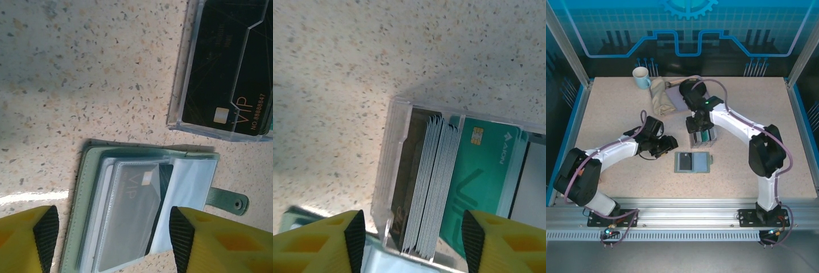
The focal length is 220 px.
The dark credit card seen at x=156, y=194 left of the gripper? Write 1 for yes and 0 for no. 0
In gripper terms, how much left/right and up/down until the tool tip points at the holder seen at x=111, y=233? No need to be exact. Use a full sentence. The lateral and vertical move bringing the gripper in line with the holder seen at x=111, y=233 is 0 cm left and 6 cm down.
Would the hand remain short of the dark credit card seen at x=156, y=194 following a 20 cm forward move along its axis? Write 1 for yes and 0 for no. 0
